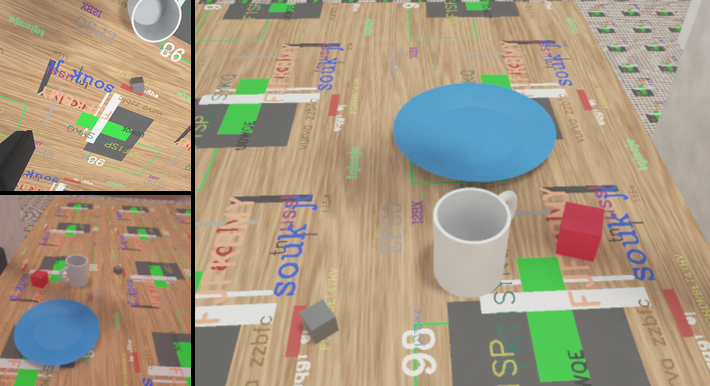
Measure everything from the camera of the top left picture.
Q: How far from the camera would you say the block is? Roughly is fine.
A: It's about 44 centimeters away.
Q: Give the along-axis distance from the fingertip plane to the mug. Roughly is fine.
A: 33 centimeters from the fingertips.
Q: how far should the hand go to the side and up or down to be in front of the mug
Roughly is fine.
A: 6 centimeters right and 1 centimeter up should do it.
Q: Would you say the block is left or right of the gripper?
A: right
